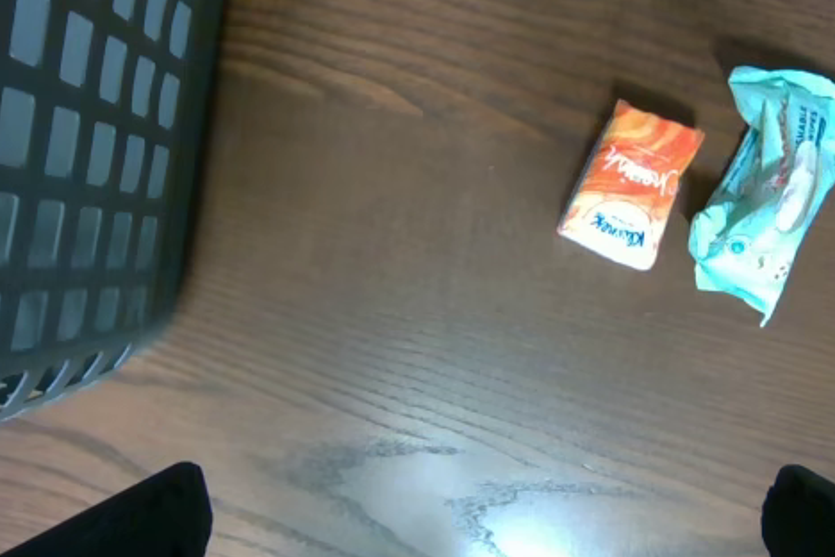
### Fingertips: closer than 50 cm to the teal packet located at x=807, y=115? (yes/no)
yes

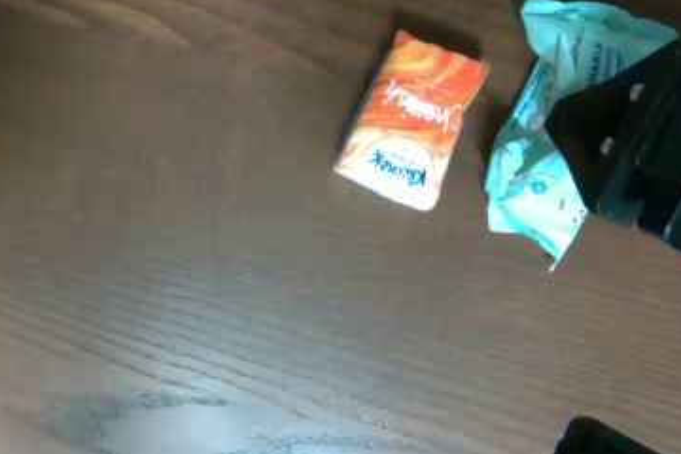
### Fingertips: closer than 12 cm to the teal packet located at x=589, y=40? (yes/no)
no

